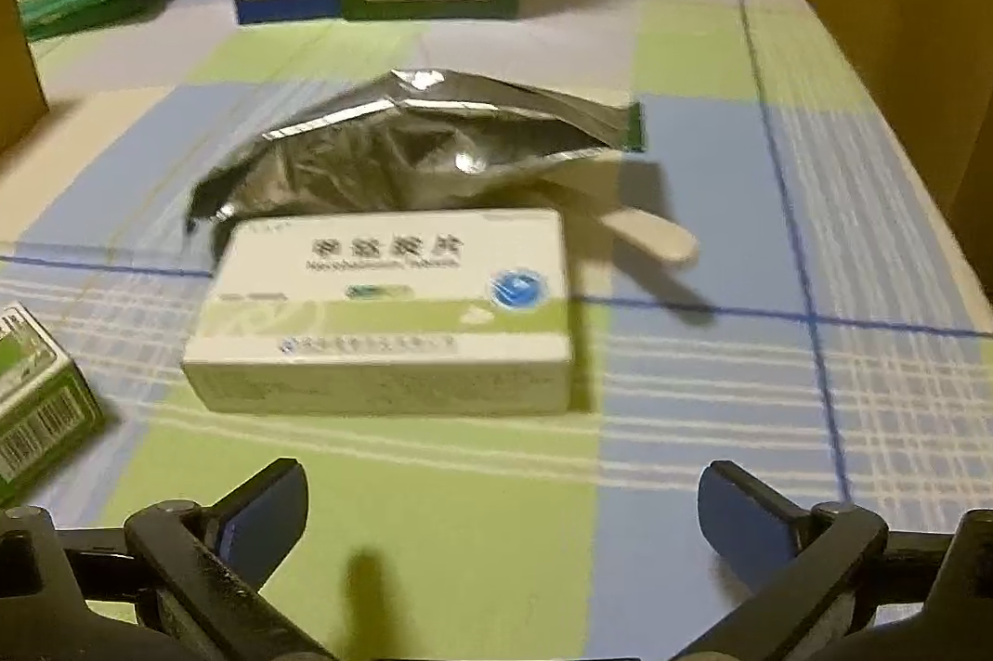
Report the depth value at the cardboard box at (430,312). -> 0.209 metres
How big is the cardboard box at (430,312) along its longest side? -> 0.117 metres
